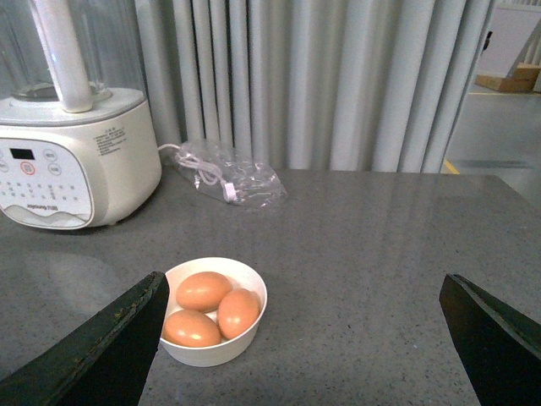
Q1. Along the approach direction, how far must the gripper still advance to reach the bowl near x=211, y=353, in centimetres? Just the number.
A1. 11.4

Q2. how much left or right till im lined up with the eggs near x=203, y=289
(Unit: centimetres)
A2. left by 7.9

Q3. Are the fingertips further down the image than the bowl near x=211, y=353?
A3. no

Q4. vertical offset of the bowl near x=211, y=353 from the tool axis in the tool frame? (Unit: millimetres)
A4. down by 187

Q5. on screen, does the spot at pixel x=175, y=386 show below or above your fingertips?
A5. below

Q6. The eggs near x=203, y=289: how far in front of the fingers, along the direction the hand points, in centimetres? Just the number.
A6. 18.5

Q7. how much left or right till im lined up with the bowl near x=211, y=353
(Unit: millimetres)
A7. left by 60

